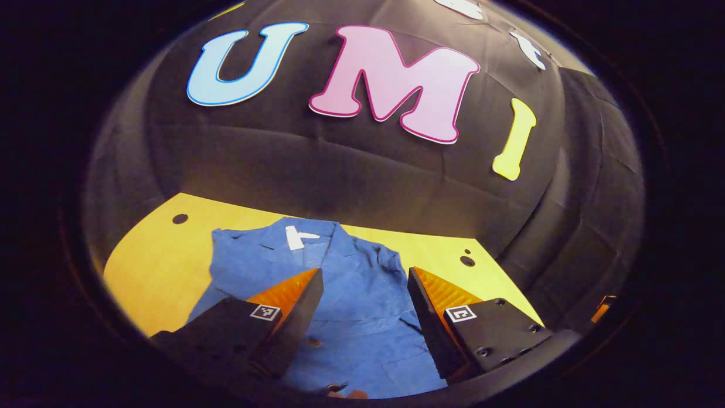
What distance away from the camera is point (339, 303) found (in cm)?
26.9

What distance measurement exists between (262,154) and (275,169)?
2.22 inches

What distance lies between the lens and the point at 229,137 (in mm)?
378

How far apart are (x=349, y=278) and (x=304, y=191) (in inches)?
11.21

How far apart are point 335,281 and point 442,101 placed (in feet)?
1.594

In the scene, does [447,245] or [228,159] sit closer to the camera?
[228,159]

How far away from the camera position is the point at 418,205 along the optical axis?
1.686 feet

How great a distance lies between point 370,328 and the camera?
0.746 ft

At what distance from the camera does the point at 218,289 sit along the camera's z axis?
210 mm

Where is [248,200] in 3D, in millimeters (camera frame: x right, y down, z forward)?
(-351, -15, 500)

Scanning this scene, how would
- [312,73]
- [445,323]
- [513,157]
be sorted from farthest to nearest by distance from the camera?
[513,157]
[312,73]
[445,323]

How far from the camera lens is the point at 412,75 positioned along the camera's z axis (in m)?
0.306

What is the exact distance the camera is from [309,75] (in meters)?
0.308

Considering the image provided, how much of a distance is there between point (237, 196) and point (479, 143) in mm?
715

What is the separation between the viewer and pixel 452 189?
0.481 meters

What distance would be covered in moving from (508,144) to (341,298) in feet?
1.944

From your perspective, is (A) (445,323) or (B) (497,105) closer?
(A) (445,323)

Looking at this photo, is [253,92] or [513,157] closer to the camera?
[253,92]

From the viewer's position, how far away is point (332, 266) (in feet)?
1.161

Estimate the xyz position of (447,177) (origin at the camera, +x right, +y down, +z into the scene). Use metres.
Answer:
(0.226, -0.081, 0.459)

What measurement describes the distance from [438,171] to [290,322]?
473 mm

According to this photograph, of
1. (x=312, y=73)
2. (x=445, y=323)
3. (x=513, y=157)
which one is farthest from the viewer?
(x=513, y=157)

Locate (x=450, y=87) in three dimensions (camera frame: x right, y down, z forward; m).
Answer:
(0.199, -0.303, 0.314)
